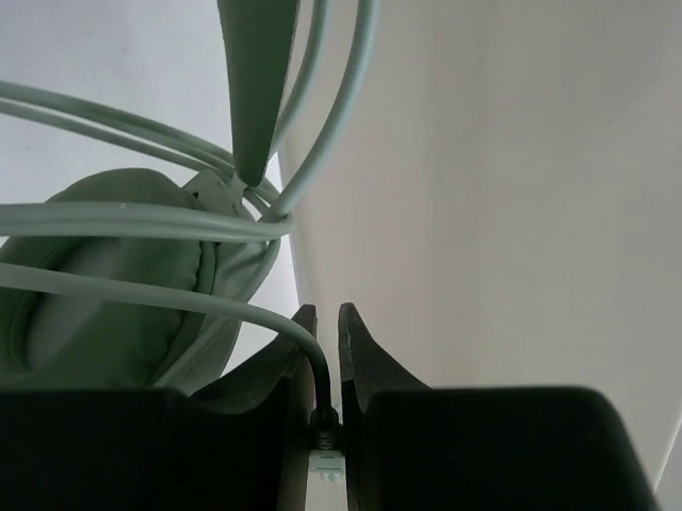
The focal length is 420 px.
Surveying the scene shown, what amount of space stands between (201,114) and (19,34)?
0.185 m

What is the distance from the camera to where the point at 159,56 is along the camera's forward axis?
42.5 cm

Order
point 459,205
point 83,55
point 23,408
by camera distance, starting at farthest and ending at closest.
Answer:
point 459,205 > point 83,55 > point 23,408

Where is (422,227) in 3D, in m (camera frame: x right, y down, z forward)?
(0.107, -0.042, 0.571)

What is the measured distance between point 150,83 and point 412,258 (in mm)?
387

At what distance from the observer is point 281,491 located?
6.8 centimetres

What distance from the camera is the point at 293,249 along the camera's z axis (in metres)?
0.703

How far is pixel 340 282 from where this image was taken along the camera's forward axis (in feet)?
2.269

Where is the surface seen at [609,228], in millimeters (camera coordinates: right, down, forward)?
(293, -33, 459)

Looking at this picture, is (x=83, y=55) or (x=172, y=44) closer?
(x=83, y=55)

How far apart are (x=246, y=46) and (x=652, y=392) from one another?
2.071ft

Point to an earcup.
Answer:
[136,328]

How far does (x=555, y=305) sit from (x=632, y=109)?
0.241 meters

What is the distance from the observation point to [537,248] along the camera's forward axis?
1.666ft

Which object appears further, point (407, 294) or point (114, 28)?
point (407, 294)

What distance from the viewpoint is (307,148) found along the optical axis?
605 mm

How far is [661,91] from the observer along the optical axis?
15.16 inches

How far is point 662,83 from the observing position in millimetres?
382
